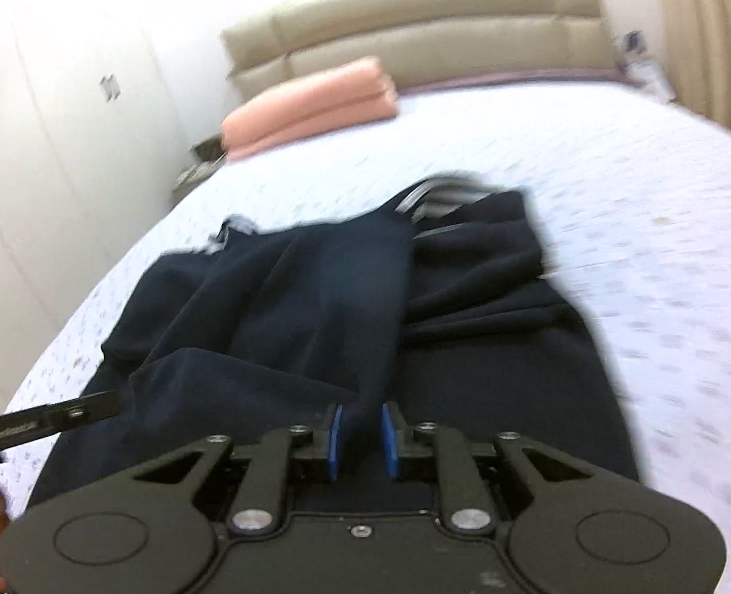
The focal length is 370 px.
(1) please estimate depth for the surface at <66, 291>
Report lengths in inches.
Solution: The surface at <66, 291> sits about 43.8 in away.
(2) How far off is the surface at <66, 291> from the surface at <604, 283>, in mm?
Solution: Just about 1610 mm.
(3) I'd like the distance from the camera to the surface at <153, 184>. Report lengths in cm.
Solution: Looks like 165.7 cm.
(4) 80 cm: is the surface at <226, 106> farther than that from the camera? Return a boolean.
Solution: true
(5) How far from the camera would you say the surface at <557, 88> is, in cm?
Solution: It's about 121.9 cm away.
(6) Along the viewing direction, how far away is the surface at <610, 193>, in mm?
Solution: 441 mm or so.
